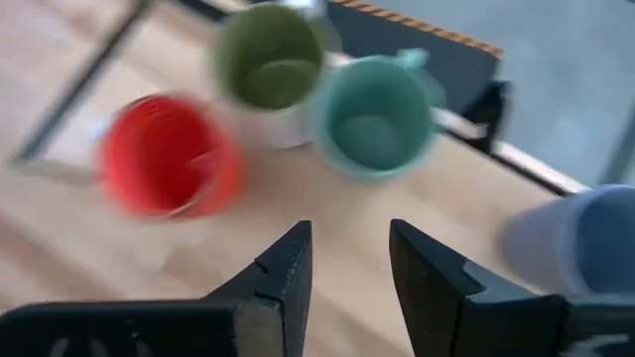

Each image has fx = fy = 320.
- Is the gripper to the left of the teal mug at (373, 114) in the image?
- Yep
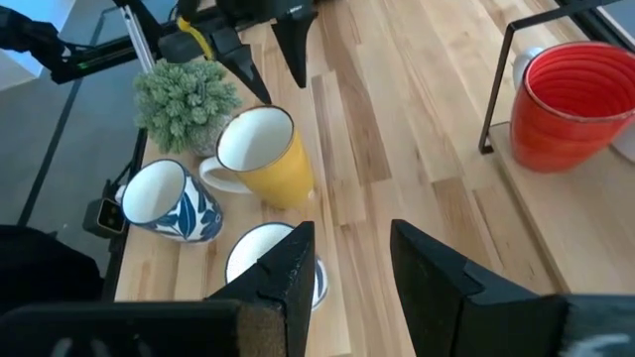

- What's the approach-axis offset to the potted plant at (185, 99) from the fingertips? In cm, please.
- 34.5 cm
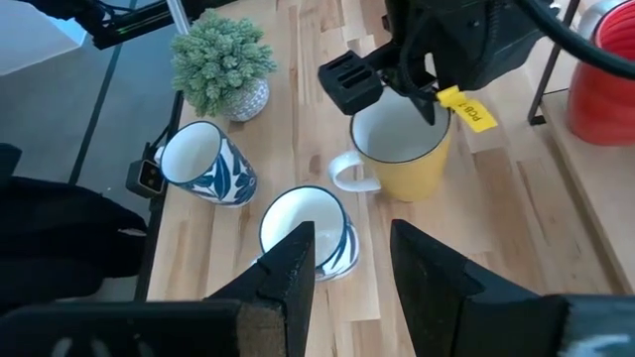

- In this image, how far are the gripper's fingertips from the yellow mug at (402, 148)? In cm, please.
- 22.3 cm
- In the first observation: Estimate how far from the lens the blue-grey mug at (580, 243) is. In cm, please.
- 29.5 cm
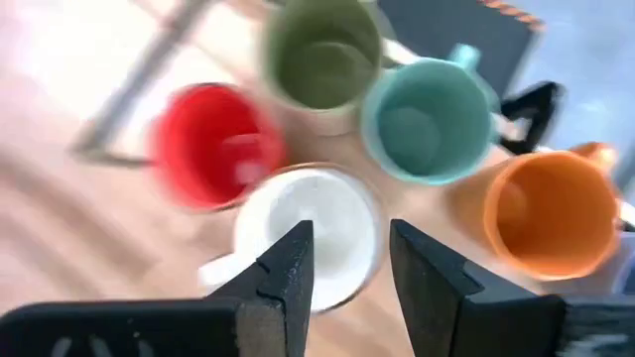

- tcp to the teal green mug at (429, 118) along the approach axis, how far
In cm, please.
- 20.6 cm
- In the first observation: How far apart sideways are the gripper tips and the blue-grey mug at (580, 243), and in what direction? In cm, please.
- 22.8 cm right
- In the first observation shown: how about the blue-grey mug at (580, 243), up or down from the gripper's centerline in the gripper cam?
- Down
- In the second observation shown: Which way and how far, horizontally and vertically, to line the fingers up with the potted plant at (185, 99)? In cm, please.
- 19.8 cm left and 0.5 cm up
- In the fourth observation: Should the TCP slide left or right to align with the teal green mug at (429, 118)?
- Right
